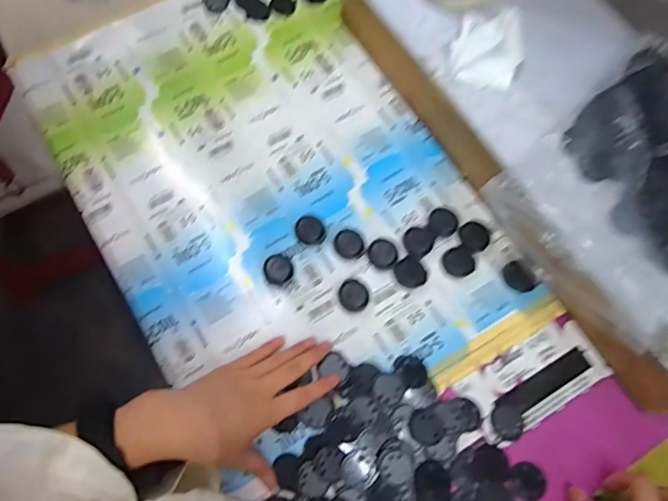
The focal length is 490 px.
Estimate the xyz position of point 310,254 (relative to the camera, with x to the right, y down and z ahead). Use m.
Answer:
(-0.023, 0.003, 0.474)

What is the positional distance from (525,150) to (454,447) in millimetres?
263

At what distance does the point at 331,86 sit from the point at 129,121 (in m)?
0.216

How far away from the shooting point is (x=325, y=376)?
1.414 ft

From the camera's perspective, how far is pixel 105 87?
19.95 inches

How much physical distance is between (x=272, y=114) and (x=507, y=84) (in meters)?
0.228

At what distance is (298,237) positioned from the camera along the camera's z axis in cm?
47.5

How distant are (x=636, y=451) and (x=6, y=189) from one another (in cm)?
79.9

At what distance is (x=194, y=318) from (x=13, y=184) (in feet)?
1.390

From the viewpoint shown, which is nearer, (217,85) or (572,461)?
(572,461)

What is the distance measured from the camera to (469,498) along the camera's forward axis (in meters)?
0.420

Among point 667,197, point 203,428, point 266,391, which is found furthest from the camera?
point 667,197

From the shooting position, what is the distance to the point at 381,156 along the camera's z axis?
0.512 meters

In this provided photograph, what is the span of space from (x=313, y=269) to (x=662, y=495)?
1.074 ft

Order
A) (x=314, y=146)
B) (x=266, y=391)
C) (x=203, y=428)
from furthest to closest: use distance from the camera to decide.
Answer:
1. (x=314, y=146)
2. (x=266, y=391)
3. (x=203, y=428)

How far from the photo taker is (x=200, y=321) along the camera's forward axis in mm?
444

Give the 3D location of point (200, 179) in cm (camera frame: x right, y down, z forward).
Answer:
(-13.4, -7.1, 48.5)

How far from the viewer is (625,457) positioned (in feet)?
1.469

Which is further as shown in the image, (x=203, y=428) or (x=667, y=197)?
(x=667, y=197)

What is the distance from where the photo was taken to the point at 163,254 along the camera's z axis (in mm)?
459

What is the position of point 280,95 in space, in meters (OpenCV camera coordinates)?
(-0.057, -0.165, 0.523)

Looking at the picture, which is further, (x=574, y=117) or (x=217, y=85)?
(x=217, y=85)

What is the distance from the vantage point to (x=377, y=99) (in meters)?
0.531
